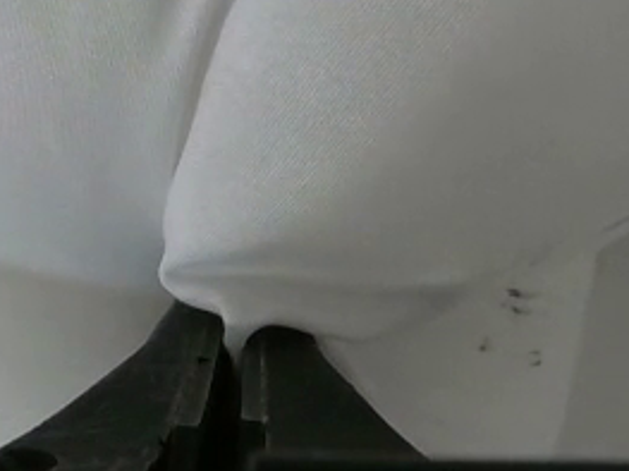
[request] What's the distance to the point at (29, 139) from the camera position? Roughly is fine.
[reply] 7 inches.
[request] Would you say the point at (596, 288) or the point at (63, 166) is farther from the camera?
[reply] I think the point at (596, 288).
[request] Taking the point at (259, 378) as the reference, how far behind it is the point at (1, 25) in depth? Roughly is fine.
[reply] By about 3 inches.
